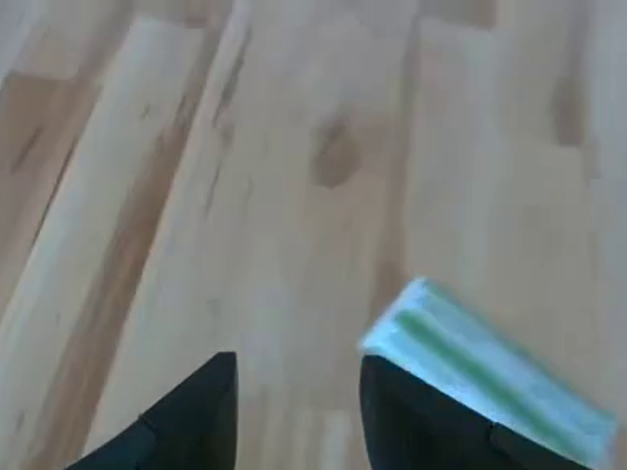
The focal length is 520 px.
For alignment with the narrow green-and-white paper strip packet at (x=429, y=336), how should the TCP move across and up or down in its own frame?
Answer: It's 0.054 m to the right and 0.027 m down in the gripper's frame.
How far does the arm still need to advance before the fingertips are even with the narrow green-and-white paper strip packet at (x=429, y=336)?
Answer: 0.083 m in the pointing direction.
